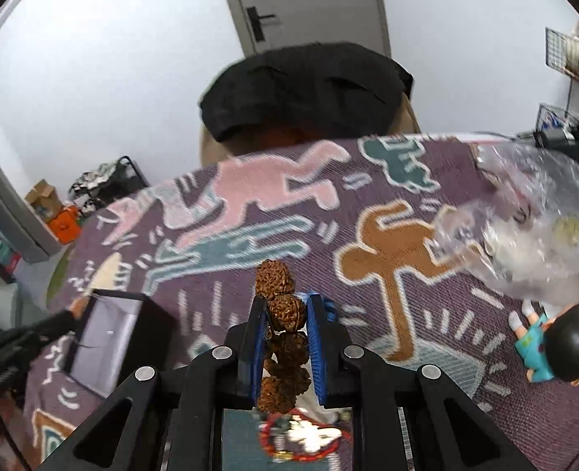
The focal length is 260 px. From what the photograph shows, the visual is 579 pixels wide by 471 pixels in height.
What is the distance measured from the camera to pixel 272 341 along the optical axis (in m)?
0.114

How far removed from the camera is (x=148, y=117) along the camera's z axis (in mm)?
1394

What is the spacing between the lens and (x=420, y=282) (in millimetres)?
228

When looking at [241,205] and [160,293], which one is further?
[241,205]

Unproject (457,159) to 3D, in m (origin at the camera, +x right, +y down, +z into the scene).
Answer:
(0.266, -0.121, 0.328)

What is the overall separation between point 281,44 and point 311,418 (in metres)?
1.621

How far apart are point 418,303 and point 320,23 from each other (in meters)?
1.563

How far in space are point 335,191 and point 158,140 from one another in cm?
165.6

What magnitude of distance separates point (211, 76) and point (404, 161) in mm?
1428

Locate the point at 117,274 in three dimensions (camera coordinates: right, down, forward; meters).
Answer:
(-0.268, 0.060, 0.332)

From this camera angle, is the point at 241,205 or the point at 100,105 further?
the point at 100,105

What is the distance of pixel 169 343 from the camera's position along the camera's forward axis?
0.237 m

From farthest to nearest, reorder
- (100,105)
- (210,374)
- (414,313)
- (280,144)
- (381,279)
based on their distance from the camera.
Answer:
1. (100,105)
2. (280,144)
3. (381,279)
4. (414,313)
5. (210,374)

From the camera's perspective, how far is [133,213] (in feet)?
1.374

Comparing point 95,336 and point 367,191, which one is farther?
point 367,191

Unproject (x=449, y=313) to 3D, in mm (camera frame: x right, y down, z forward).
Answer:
(151, 73, 198)

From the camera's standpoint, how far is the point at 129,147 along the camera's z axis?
4.981 ft

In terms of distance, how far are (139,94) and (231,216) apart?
1554mm

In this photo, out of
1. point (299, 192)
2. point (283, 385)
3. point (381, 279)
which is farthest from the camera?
point (299, 192)

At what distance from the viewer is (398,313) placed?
0.214m

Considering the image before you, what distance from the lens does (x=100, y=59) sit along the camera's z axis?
39.59 inches

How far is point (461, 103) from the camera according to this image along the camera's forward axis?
0.781 meters

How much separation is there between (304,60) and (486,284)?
560 mm
